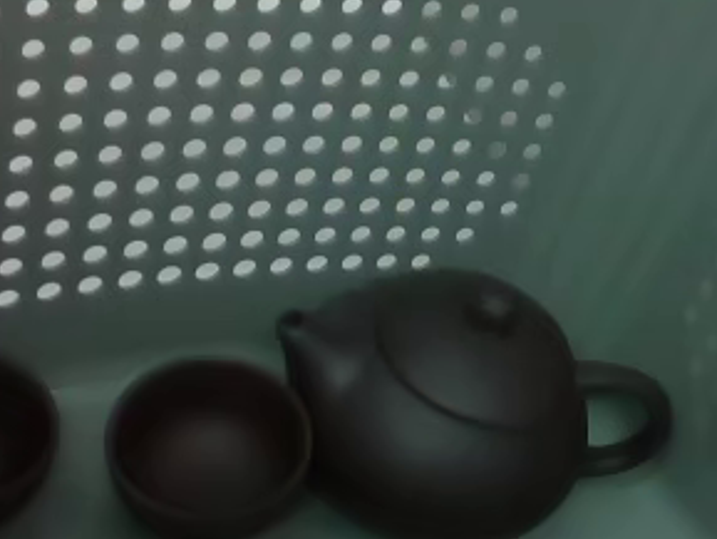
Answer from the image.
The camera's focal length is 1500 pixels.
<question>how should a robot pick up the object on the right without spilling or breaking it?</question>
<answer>grip it gently by its loop handle and keep it level so the lid doesn't slip off.</answer>
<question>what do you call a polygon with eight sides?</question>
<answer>an octagon</answer>
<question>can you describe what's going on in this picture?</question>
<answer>a dark teapot and a couple of dark round cups are sitting together inside a greenish container. the wall behind them has rows of small holes with light coming through, and the whole scene is fairly dim.</answer>
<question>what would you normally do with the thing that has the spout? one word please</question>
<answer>pouring</answer>
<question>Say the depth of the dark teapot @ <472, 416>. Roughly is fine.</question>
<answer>37 cm.</answer>
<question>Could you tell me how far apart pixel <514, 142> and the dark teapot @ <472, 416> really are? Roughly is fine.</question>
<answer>Straight line: 8 cm.</answer>
